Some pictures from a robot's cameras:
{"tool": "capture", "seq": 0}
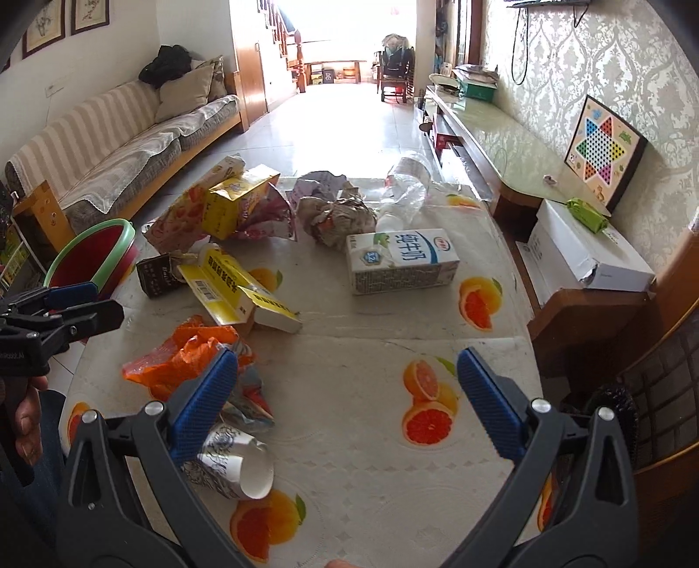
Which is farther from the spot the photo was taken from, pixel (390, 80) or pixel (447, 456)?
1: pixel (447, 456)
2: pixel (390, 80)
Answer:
2
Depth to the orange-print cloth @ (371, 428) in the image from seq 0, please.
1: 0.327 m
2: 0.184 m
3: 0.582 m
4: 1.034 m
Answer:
2
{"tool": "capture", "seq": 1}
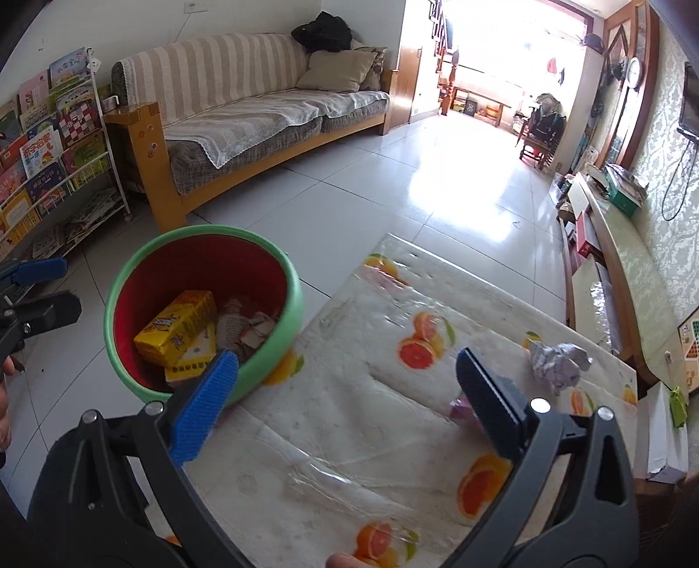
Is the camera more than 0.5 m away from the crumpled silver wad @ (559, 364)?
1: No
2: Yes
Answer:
1
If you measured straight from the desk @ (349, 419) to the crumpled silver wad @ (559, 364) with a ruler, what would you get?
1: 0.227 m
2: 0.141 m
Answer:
1
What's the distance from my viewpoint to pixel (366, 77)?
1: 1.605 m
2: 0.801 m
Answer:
1
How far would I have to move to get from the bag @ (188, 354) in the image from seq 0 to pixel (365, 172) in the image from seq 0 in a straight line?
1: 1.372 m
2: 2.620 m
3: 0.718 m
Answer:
1
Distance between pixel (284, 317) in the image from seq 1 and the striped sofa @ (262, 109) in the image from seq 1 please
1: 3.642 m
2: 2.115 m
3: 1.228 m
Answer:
3
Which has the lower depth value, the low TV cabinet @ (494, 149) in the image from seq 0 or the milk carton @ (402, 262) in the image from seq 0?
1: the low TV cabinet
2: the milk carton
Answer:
2
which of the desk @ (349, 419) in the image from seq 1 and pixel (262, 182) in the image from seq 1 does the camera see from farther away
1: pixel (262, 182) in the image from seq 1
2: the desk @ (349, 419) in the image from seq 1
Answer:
1
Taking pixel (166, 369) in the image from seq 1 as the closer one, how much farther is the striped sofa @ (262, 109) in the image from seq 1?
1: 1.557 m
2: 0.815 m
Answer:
2
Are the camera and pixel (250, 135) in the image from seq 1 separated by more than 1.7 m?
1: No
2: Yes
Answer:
1
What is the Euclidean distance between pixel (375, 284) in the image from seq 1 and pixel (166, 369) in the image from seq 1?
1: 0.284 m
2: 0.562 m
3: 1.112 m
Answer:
1
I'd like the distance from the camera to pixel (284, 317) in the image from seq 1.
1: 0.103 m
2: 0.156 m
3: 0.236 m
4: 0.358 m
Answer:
3
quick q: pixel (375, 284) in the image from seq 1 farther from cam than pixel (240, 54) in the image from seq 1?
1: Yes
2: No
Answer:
2
